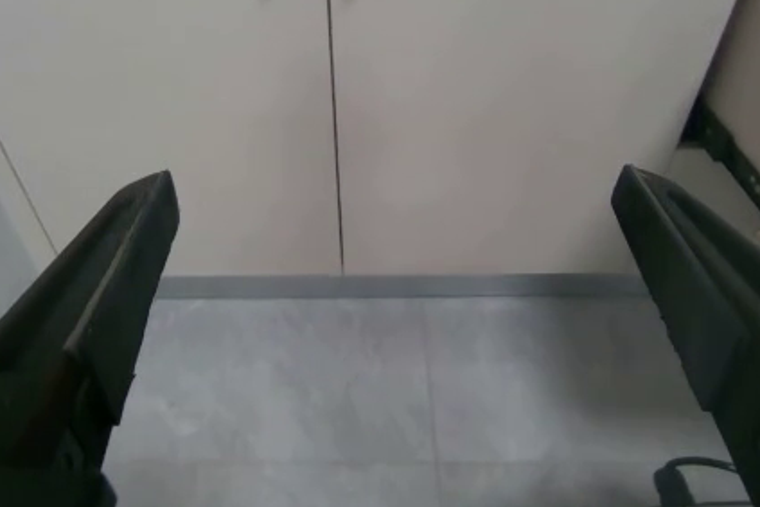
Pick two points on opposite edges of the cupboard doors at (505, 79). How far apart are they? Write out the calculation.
Real size ≈ 41.4 cm
Endpoints: (335, 79), (701, 79)
Apparent size = 701 - 335 = 366 px
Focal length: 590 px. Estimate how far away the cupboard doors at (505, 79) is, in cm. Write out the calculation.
Distance = focal length * real size / apparent size = 590 * 41.4 / 366 = 66.7 cm
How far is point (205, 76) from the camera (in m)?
0.651
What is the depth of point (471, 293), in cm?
98.3
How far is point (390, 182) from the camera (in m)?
0.762
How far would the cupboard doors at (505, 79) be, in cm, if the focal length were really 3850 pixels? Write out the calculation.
Distance = focal length * real size / apparent size = 3850 * 41.4 / 366 = 435.5 cm
